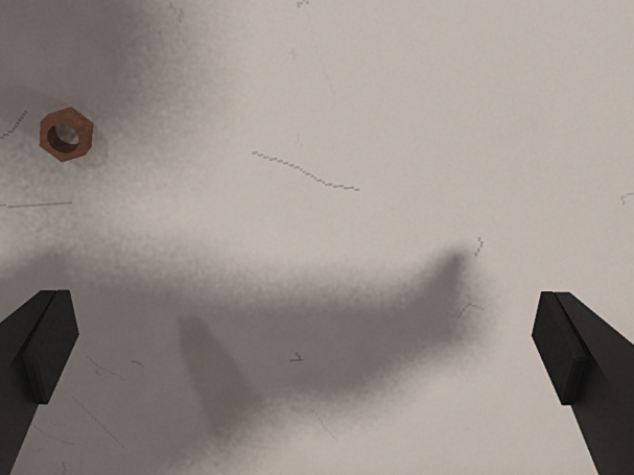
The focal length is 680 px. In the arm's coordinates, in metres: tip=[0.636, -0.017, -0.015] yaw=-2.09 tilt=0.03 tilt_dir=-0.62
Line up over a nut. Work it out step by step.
Nut: pixel (61, 146)
Where the gripper would land: (306, 231)
Gap right in the picture ≈ -0.052 m
Gap up in the picture ≈ 0.022 m
Picture right, in the arm's axes = (cos(yaw), sin(yaw)) = (cos(-2.09), sin(-2.09)) = (-0.496, -0.868)
Picture up, in the arm's axes = (-sin(yaw), cos(yaw)) = (0.868, -0.496)
Move = gap right × picture right + gap up × picture up = -0.052 × (-0.496, -0.868) + 0.022 × (0.868, -0.496) = (0.045, 0.034) m
New position = tip + move = (0.636, -0.017) + (0.045, 0.034) = (0.681, 0.017) m
Distance to move = √(0.045² + 0.034²) = 0.056 m
Already lined up (within 0.02 m)? 0.056 ≥ 0.02, so no
